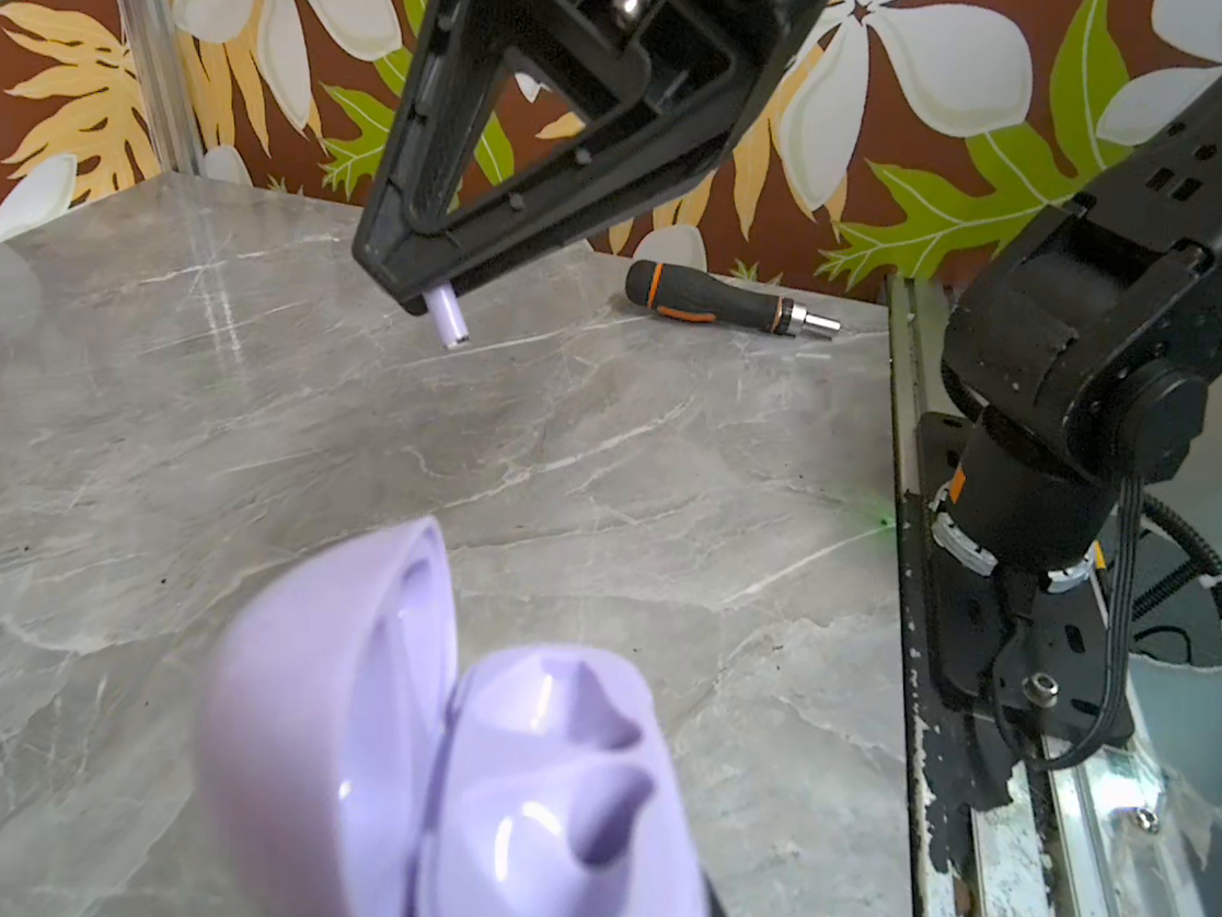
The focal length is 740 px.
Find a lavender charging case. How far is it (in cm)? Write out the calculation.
Pixel: (553, 827)
Edge pixels: (244, 889), (672, 770)
Size in pixels = √((672 − 244)² + (889 − 770)²) = 444 px
Real size ≈ 3.8 cm
Depth = focal length × real size / size in pixels = 740 × 3.8 / 444 = 6.3 cm
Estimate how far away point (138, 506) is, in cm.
37.9
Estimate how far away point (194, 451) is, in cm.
41.4
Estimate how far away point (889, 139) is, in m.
0.56
